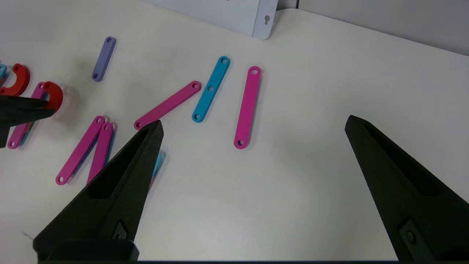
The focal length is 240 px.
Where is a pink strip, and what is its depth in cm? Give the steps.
Location: (192, 87)
Edge pixels: (135, 128), (200, 83)
Size in the image = √((200 - 135)² + (128 - 83)²) = 79 px
Physical size ≈ 13.2 cm
Distance from the camera = focal length · physical size / size in the image = 240 · 13.2 / 79 = 40.1 cm
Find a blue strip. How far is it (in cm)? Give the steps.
Location: (222, 65)
Edge pixels: (195, 121), (226, 57)
Size in the image = √((226 - 195)² + (121 - 57)²) = 71 px
Physical size ≈ 11.9 cm
Distance from the camera = focal length · physical size / size in the image = 240 · 11.9 / 71 = 40.2 cm
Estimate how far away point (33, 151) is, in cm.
42.1
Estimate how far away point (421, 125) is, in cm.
33.0
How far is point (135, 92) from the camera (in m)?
0.414
